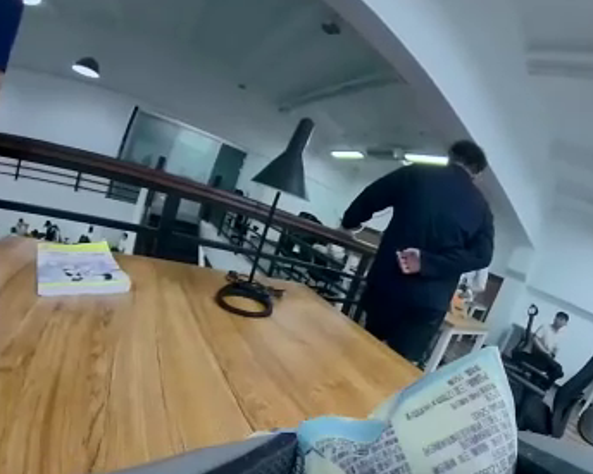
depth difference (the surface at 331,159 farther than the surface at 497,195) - 4.46 m
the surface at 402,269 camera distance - 1.06 m
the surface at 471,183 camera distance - 1.08 m
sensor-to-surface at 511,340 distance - 2.88 m
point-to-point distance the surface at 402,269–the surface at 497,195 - 2.28 m
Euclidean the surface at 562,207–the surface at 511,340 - 2.44 m
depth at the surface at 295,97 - 5.78 m
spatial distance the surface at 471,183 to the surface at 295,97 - 5.50 m
